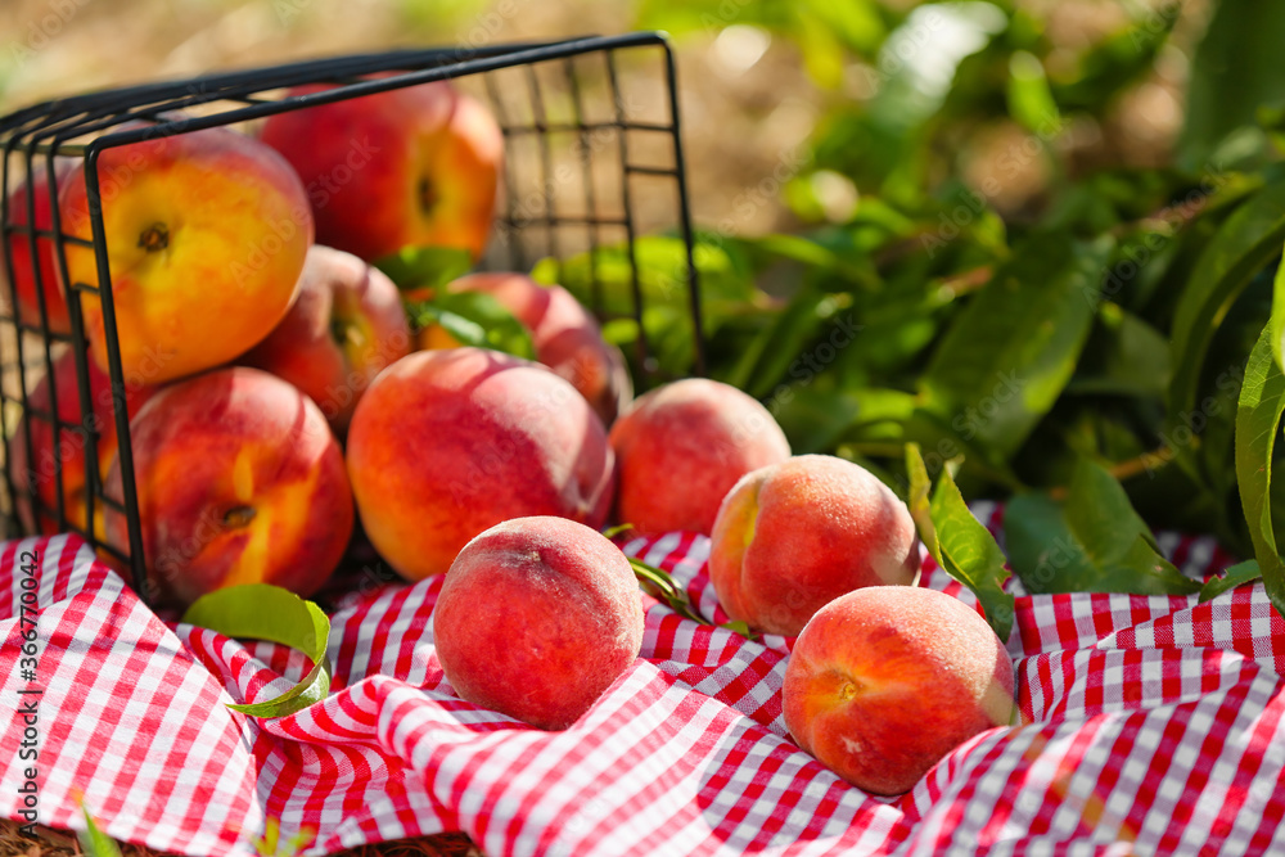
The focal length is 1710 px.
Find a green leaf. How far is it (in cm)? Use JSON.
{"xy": [1018, 342], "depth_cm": 57.3}
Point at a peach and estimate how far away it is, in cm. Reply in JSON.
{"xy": [469, 454], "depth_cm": 48.0}
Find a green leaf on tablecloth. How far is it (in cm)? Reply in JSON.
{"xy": [1089, 540], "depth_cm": 49.4}
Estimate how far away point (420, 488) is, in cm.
48.0
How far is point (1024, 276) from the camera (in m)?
0.59
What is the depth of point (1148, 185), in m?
0.67
